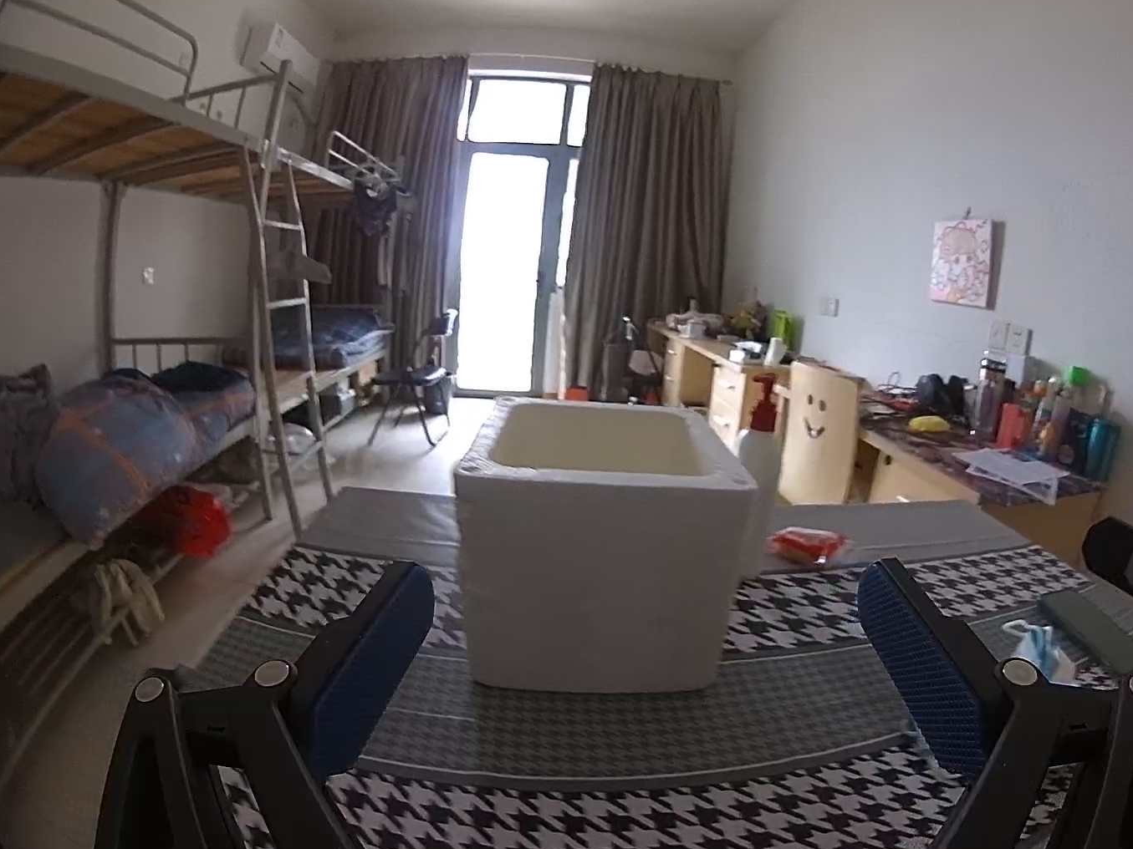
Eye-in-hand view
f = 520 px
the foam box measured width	0.16 m
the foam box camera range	0.28 m
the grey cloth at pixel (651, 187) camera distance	3.65 m
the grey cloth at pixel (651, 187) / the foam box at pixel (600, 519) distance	3.81 m
